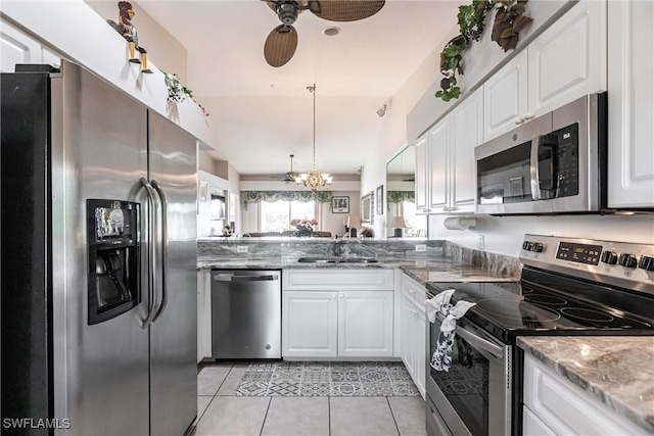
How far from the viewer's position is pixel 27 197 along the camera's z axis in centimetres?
99

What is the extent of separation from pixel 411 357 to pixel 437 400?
72 cm

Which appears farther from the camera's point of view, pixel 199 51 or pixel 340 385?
pixel 199 51

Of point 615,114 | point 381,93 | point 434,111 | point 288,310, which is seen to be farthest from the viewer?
point 381,93

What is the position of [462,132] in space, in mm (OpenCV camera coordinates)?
(847, -537, 2061)

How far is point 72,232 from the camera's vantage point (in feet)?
3.29

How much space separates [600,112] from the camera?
1027mm

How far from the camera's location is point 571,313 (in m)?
1.25

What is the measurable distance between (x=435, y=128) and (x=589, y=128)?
152 cm

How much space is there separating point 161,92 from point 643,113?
257 cm

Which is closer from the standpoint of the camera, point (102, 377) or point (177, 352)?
point (102, 377)

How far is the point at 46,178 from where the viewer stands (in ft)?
3.23

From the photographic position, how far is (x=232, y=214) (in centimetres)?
955

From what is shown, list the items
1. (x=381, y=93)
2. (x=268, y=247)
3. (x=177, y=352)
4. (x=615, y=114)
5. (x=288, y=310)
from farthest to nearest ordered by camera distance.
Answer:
(x=381, y=93) → (x=268, y=247) → (x=288, y=310) → (x=177, y=352) → (x=615, y=114)

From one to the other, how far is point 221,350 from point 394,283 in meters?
1.62

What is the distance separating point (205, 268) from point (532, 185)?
2514mm

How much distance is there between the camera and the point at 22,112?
3.24 feet

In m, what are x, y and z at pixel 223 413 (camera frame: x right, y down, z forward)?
(-0.69, 1.29, 2.18)

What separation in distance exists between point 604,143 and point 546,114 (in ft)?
0.98

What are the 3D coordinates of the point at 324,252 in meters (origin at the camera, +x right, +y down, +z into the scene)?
(-0.03, 0.36, 3.44)

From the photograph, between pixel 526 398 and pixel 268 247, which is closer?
pixel 526 398

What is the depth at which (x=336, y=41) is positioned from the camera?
303cm

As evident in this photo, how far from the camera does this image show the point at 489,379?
1.18 metres
